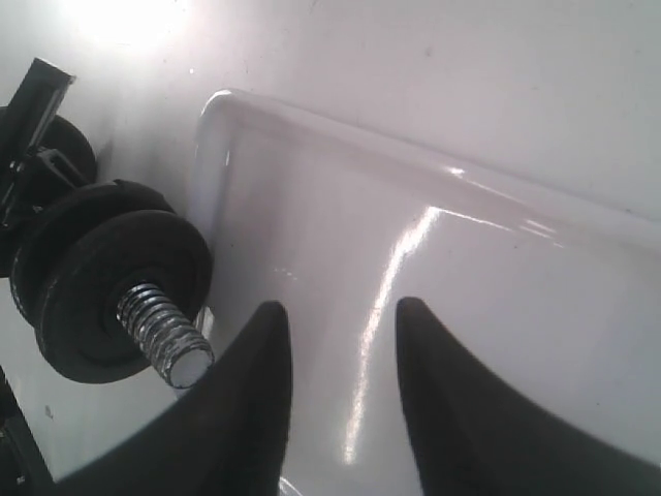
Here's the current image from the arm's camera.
For this image, determine the depth of the point at column 530, row 329.
=> 0.179 metres
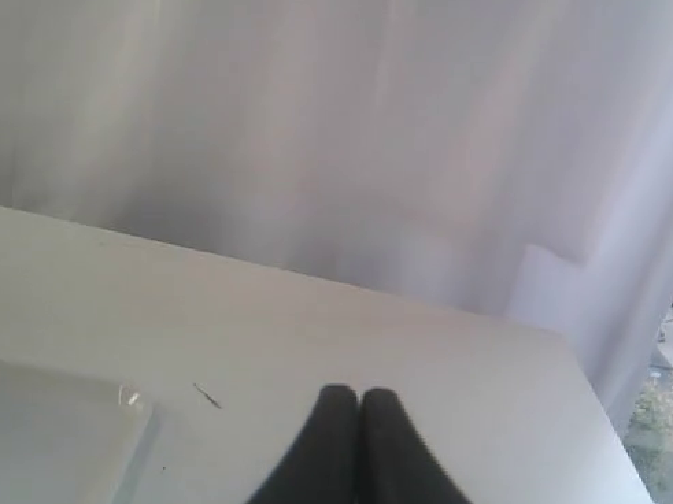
For this image, determine the depth of the point at column 225, row 252.
=> 0.834 metres
